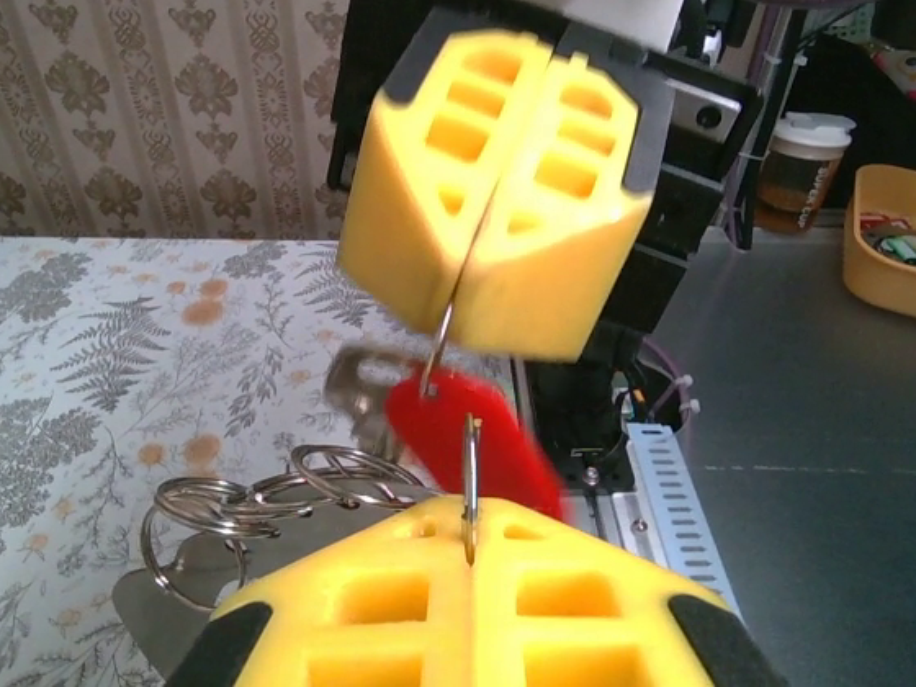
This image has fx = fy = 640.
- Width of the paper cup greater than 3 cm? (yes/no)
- yes
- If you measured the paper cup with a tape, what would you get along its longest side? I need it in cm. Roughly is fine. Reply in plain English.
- Judging from the image, the paper cup is about 14 cm long.
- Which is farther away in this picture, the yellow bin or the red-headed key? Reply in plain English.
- Of the yellow bin and the red-headed key, the camera is farther from the yellow bin.
